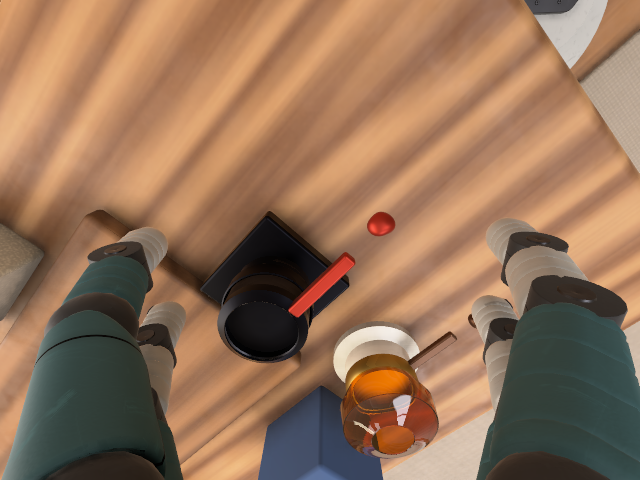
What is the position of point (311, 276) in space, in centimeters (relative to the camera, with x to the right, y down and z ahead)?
(-0.8, 3.3, 27.5)

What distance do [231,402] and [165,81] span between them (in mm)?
315

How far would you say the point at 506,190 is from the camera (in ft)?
0.855

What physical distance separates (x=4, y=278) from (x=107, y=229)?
9.2 cm

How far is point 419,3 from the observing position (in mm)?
210

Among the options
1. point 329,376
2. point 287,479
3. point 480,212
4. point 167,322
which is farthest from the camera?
point 329,376

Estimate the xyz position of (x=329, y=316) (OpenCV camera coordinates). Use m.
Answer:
(0.010, 0.078, 0.314)

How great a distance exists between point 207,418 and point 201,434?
2.9 centimetres

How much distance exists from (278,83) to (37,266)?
0.288m

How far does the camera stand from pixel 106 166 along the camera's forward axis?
257 millimetres

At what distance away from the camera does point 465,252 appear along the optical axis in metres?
0.284

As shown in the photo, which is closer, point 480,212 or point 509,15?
point 509,15

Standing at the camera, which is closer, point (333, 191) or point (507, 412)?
point (507, 412)

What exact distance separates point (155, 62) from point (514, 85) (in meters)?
0.268

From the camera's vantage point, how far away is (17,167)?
0.847ft

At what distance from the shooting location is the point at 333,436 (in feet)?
0.999

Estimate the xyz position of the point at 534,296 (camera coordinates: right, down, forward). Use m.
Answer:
(0.051, 0.013, 0.072)

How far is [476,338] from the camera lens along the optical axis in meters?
0.323

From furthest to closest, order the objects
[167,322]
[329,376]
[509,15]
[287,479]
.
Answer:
[329,376] > [287,479] > [509,15] > [167,322]

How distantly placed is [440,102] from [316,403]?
1.029ft

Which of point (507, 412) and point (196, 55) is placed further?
point (196, 55)

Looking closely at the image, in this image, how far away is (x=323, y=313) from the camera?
1.026 feet

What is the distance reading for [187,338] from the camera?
0.300 meters
